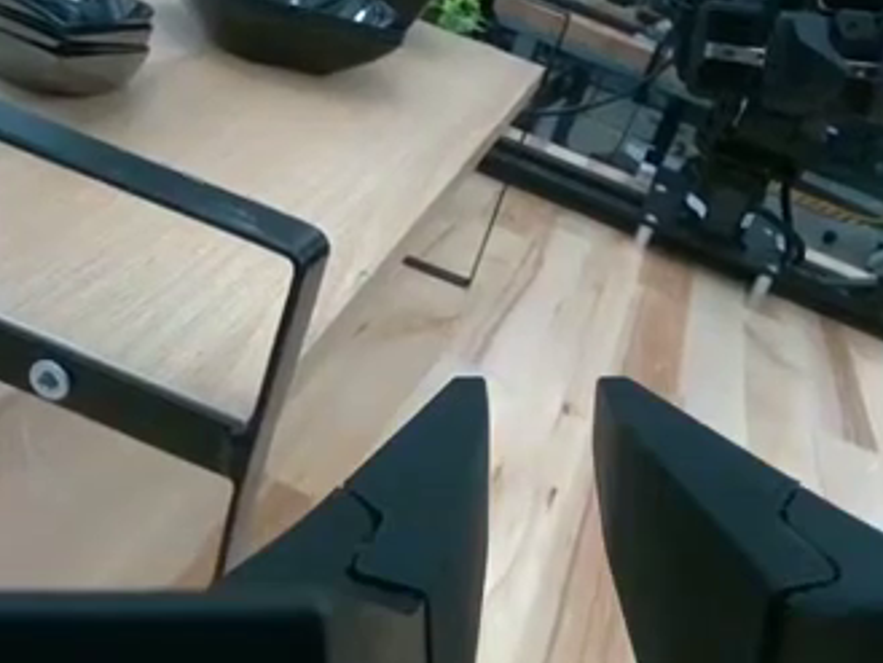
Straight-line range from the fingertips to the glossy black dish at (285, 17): 0.234m.
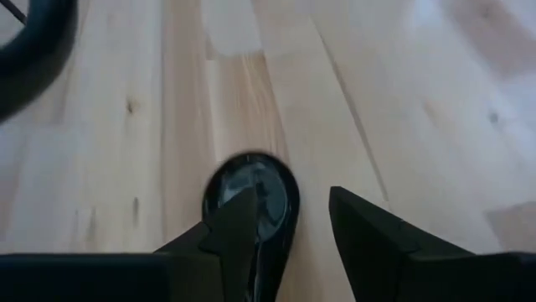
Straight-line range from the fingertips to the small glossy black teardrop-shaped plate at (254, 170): 0.041m.
